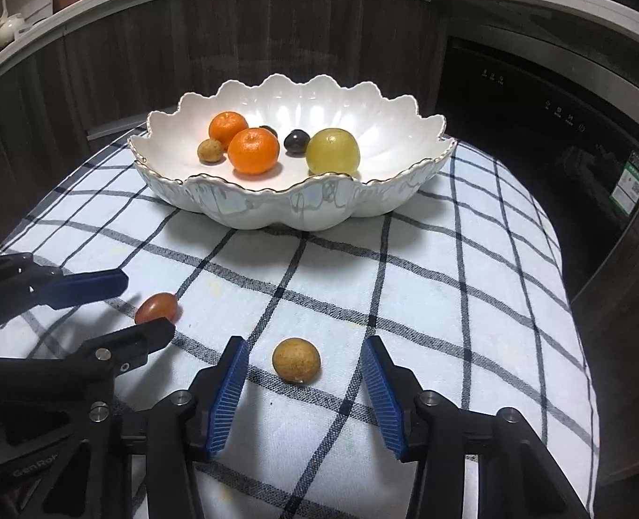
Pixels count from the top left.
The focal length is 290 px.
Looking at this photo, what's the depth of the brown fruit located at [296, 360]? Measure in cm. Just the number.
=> 12.7
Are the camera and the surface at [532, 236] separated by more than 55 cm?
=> no
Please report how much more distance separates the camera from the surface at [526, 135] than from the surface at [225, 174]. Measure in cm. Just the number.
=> 14.3
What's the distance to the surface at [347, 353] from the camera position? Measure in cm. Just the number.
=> 14.9
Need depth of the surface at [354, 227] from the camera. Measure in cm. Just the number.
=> 22.4
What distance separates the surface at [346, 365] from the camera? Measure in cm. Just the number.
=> 14.4
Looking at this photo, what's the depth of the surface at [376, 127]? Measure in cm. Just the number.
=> 30.3
